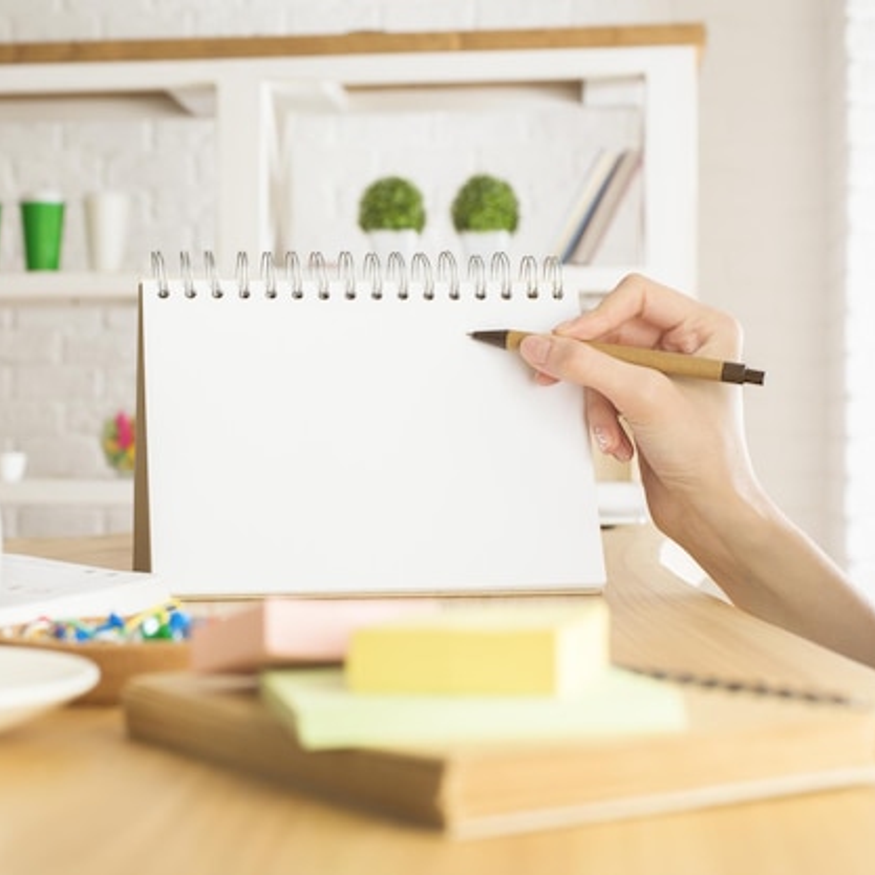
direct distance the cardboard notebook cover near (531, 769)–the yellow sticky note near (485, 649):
38mm.
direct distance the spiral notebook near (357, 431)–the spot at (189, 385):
85mm.
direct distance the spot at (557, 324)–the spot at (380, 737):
562mm.
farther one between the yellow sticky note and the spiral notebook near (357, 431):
The spiral notebook.
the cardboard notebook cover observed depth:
737mm.
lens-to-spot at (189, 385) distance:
1269mm.
